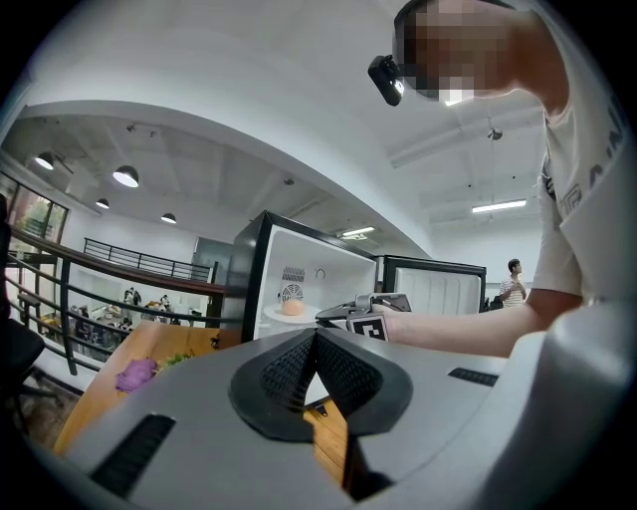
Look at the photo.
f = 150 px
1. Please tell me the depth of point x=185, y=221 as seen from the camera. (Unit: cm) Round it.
352 cm
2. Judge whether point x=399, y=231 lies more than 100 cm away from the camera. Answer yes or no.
yes
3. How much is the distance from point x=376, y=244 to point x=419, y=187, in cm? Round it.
239 cm
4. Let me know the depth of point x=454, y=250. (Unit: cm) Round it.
325 cm
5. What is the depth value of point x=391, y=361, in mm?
56 mm
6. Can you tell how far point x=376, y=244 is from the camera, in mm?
4910 mm
